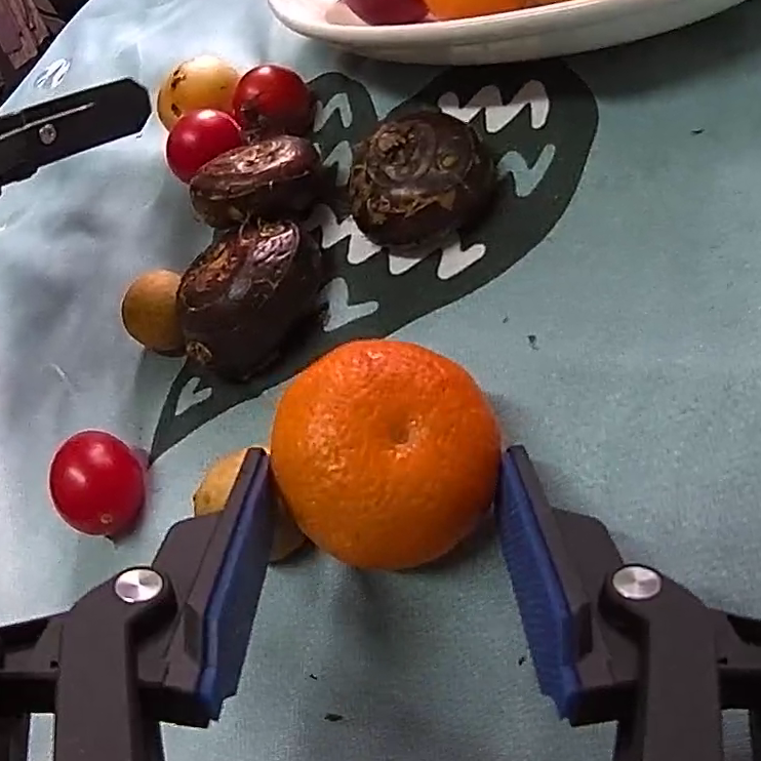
Edge to edge, how wide is the large orange mandarin near (385, 443)? No need to be exact.
About 4 cm, judging by the image.
Calculate the distance from the large orange mandarin near (385, 443) to the speckled yellow fruit near (151, 299). No need to be exact.
Roughly 11 cm.
